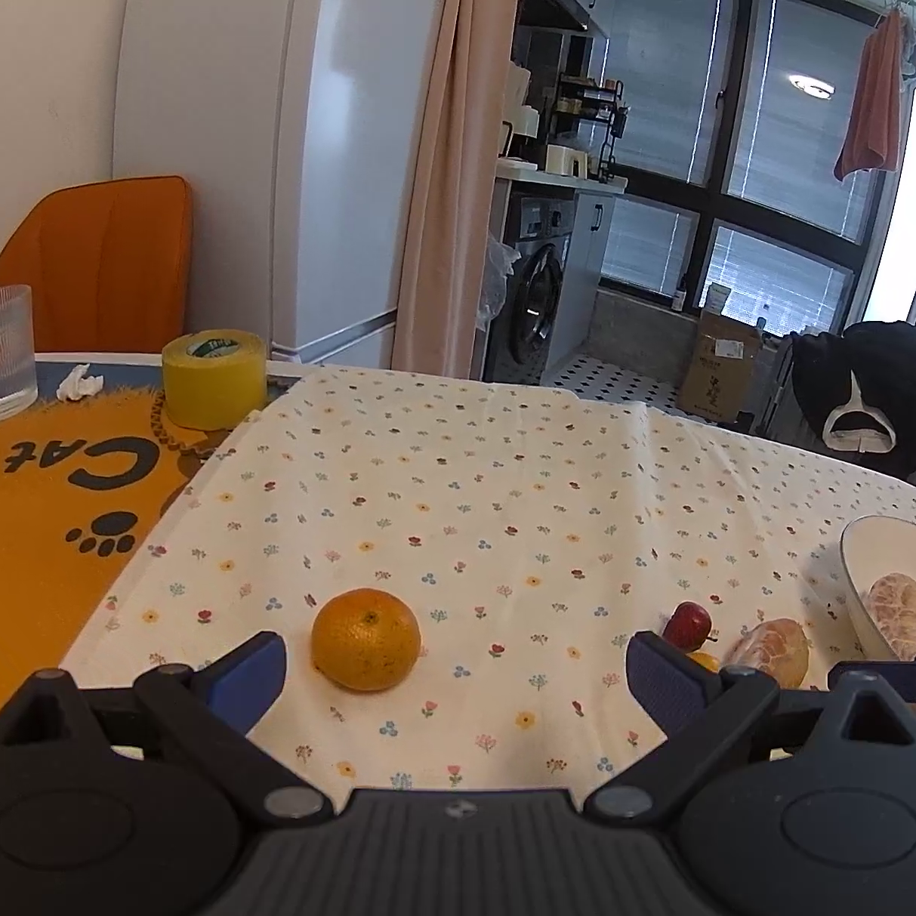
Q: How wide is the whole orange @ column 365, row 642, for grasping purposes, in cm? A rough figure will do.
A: 4
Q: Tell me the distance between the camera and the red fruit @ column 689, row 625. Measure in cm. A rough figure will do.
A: 25
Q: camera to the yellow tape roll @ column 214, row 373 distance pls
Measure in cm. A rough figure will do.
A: 36
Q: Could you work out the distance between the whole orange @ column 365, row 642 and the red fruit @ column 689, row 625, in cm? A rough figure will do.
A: 15
